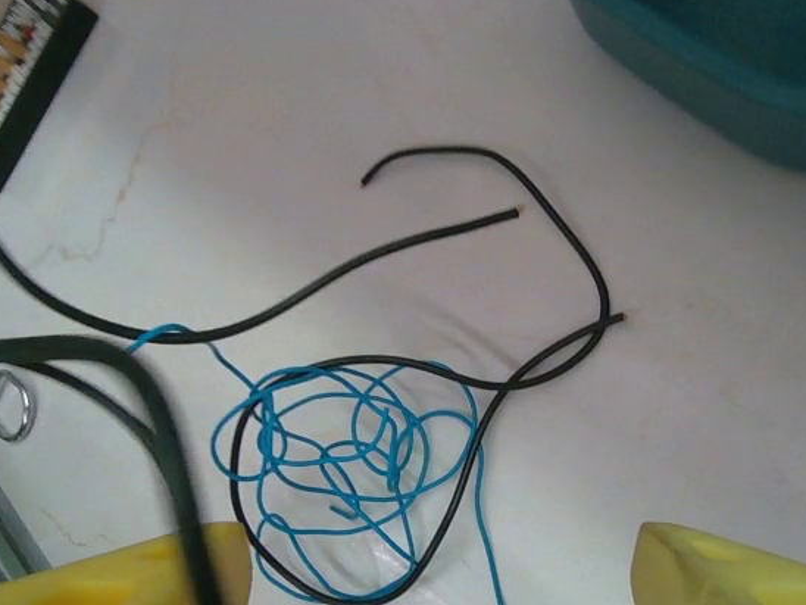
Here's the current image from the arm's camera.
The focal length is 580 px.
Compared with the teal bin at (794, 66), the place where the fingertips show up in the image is lower.
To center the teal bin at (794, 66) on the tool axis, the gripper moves 12 centimeters right and 7 centimeters up.
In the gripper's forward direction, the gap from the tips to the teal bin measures 14 centimeters.
